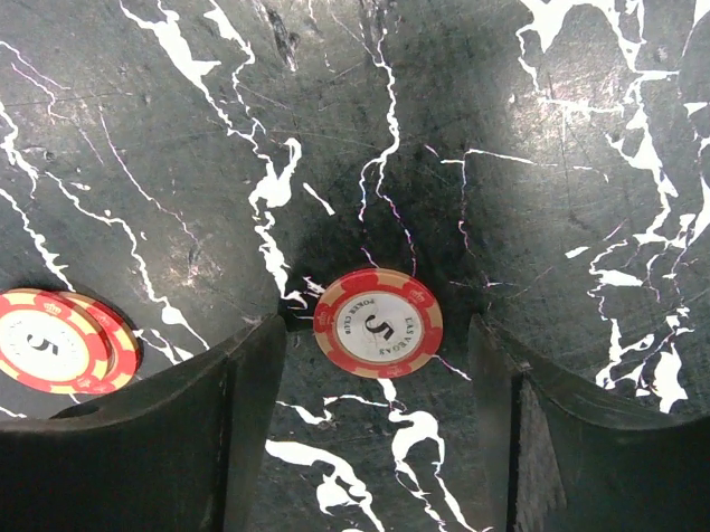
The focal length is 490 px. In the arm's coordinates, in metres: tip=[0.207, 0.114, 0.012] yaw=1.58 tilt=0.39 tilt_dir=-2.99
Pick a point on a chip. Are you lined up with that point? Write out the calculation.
Chip: pixel (376, 322)
Spot straight below the gripper: (373, 326)
Gap right in the picture ≈ 0.001 m
Gap up in the picture ≈ 0.003 m
Picture right, in the arm's axes = (cos(yaw), sin(yaw)) = (cos(1.58), sin(1.58)) = (-0.009, 1.000)
Picture up, in the arm's axes = (-sin(yaw), cos(yaw)) = (-1.000, -0.009)
Move = gap right × picture right + gap up × picture up = 0.001 × (-0.009, 1.000) + 0.003 × (-1.000, -0.009) = (-0.003, 0.001) m
New position = tip + move = (0.207, 0.114) + (-0.003, 0.001) = (0.204, 0.115) m
Distance to move = √((-0.003)² + 0.001²) = 0.003 m
Lined up (within 0.02 m)? 0.003 < 0.02, so yes
